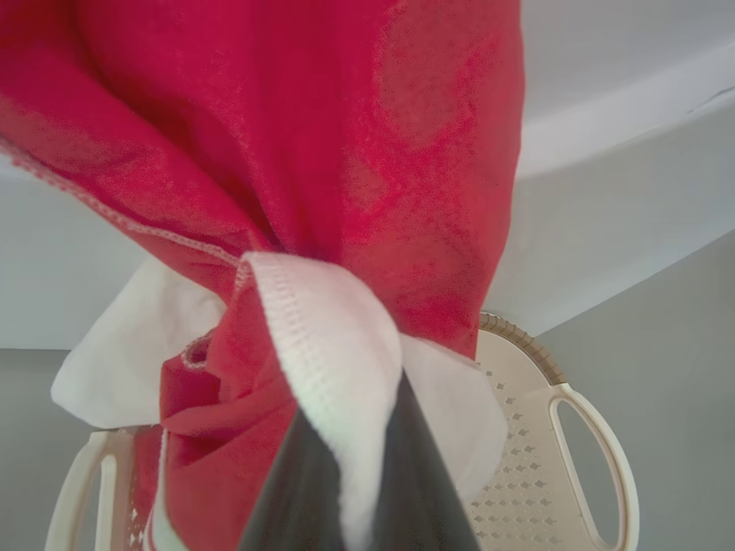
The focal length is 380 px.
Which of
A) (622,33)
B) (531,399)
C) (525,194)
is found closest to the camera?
(622,33)

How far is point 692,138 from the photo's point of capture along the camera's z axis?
129 mm

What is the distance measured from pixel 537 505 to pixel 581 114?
25.7 centimetres

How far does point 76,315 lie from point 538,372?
0.319 m

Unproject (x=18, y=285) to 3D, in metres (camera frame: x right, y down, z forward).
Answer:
(-0.196, 0.006, 0.196)

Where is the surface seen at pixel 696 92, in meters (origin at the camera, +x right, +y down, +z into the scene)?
(0.111, -0.062, 0.121)

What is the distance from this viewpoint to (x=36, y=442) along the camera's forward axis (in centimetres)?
27.1

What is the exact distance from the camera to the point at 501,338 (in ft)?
0.877

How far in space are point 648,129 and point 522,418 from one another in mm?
212

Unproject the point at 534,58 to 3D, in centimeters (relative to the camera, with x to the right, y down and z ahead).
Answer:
(5.4, -7.1, 11.8)

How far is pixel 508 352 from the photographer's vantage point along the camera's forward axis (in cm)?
26.9

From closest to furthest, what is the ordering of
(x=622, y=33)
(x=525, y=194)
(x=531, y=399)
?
1. (x=622, y=33)
2. (x=525, y=194)
3. (x=531, y=399)

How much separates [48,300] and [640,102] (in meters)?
0.314

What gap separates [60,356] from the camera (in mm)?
301

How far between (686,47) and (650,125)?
0.026m

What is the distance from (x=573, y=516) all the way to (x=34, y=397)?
407mm

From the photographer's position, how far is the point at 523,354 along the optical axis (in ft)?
0.866

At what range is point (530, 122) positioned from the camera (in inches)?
5.44

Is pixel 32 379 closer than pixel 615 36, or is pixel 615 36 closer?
pixel 615 36

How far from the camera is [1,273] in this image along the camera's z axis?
0.182m

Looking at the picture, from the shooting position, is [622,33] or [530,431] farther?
[530,431]

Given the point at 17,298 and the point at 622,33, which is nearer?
the point at 622,33

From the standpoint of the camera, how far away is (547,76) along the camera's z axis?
122 millimetres
